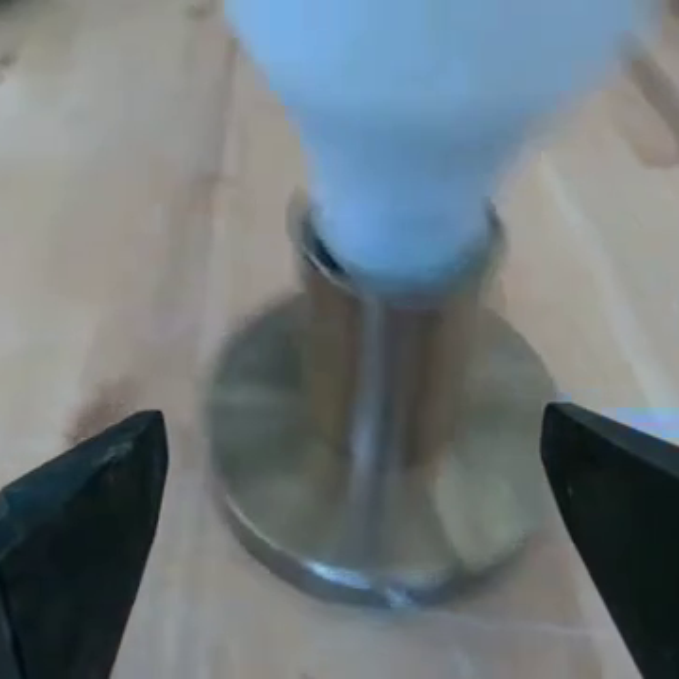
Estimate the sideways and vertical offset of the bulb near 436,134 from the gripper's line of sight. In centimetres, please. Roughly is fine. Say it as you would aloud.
one centimetre to the right, five centimetres up
